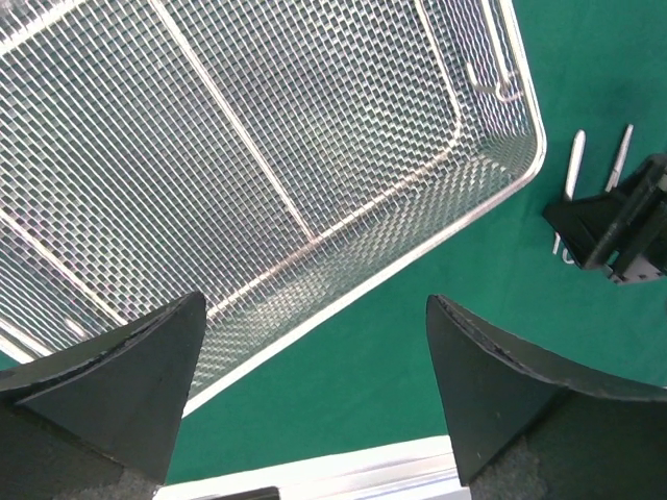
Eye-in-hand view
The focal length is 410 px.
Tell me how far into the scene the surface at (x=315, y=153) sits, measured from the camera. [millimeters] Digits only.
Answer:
301
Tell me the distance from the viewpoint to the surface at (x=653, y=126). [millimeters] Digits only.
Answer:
388
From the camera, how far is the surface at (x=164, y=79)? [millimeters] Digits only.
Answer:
254
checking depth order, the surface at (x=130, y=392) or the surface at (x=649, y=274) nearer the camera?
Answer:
surface at (x=130, y=392)
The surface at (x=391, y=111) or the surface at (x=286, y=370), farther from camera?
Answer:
surface at (x=286, y=370)
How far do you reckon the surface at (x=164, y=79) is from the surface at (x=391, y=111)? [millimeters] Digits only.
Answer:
158
